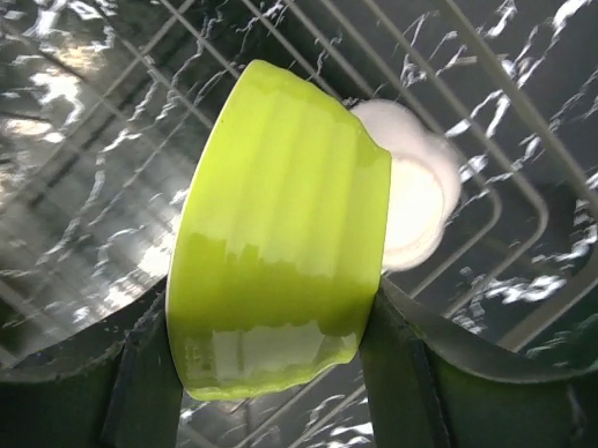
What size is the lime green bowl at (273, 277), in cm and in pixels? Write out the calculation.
Real size ≈ 8.9 cm
Edges: (248, 396), (315, 87)
Size in the image = √((315 - 248)² + (396 - 87)²) = 316 px
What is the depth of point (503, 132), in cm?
28.7
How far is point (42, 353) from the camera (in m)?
0.078
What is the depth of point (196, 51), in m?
0.262
